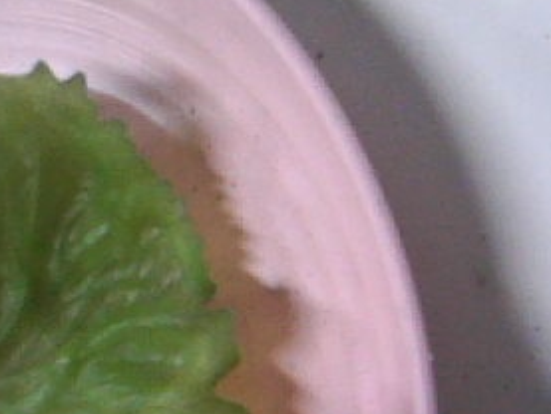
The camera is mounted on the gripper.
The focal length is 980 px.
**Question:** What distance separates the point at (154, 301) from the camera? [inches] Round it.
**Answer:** Roughly 6 in.

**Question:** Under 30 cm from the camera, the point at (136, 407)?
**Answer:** Yes

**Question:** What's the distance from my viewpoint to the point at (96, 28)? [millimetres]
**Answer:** It's 176 mm away.

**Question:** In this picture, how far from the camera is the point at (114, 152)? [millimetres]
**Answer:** 152 mm.

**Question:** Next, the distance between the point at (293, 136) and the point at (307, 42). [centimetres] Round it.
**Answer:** roughly 2 cm

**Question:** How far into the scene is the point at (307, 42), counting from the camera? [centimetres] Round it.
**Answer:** Depth: 16 cm.

